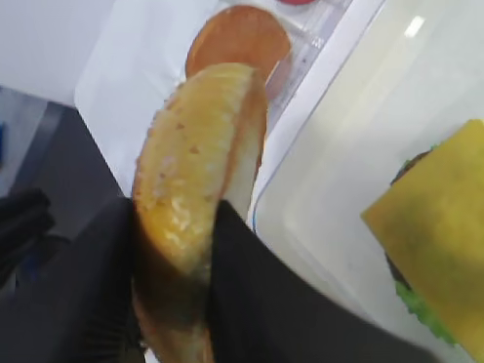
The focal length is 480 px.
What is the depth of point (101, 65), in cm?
78.6
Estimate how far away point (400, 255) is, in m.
0.261
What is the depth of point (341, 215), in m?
0.355
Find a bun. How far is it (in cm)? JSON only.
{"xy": [198, 160], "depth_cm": 10.9}
